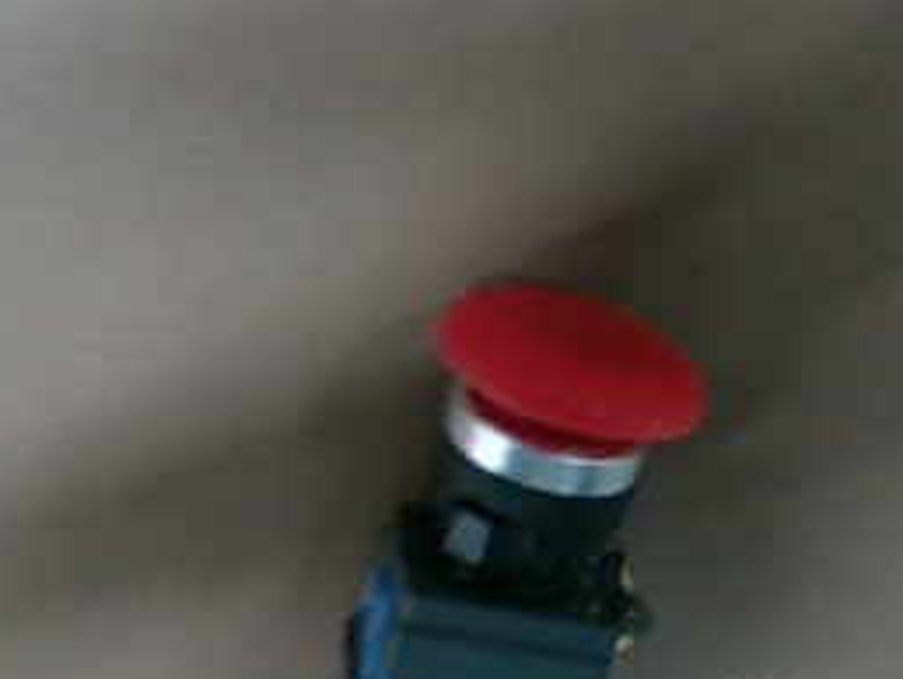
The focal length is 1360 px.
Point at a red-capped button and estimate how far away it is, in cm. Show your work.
Location: (586, 383)
Edges: (434, 333), (703, 414)
Span in the image = √((703 - 434)² + (414 - 333)²) = 281 px
Actual span ≈ 3.8 cm
Depth = focal length · actual span / span in the image = 1360 · 3.8 / 281 = 18.4 cm
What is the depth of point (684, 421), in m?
0.183
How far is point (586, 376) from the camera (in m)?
0.182
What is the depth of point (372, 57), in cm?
19.4
